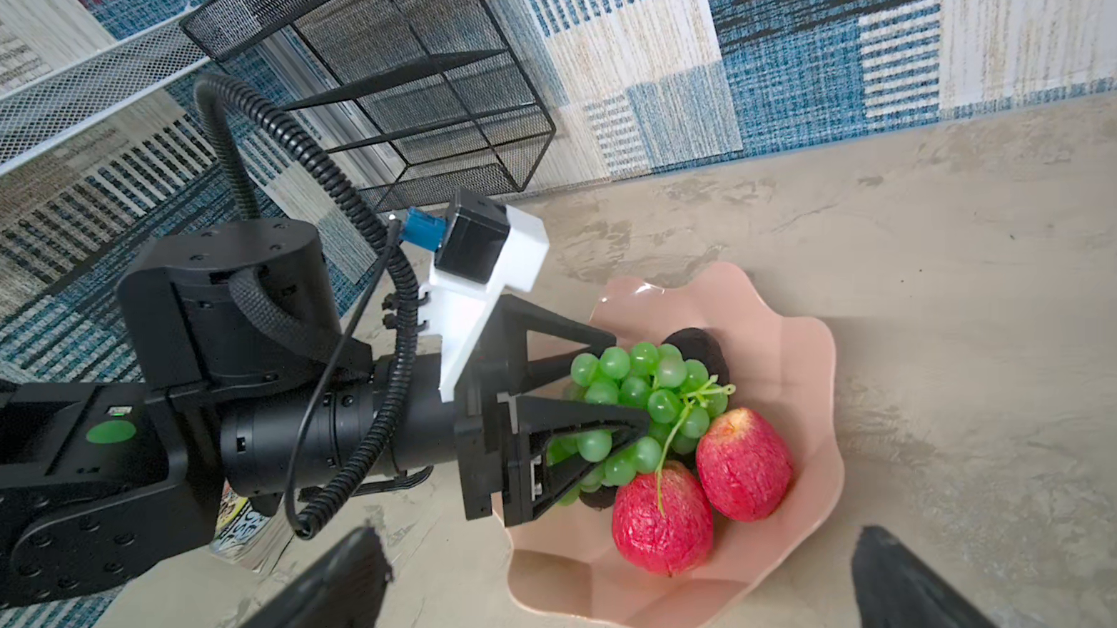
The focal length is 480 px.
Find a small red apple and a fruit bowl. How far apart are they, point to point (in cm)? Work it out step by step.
Small red apple: pixel (742, 450), depth ≈ 27.1 cm
Fruit bowl: pixel (571, 575), depth ≈ 28.9 cm
Offset in the image plane ≈ 12.4 cm
Depth offset = 28.9 − 27.1 = 1.8 cm
Total distance = √(offset in the image plane² + depth offset²) = √(12.4² + 1.8²) = 12.5 cm
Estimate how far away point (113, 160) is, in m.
0.582
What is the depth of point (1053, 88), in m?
0.466
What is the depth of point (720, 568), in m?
0.267
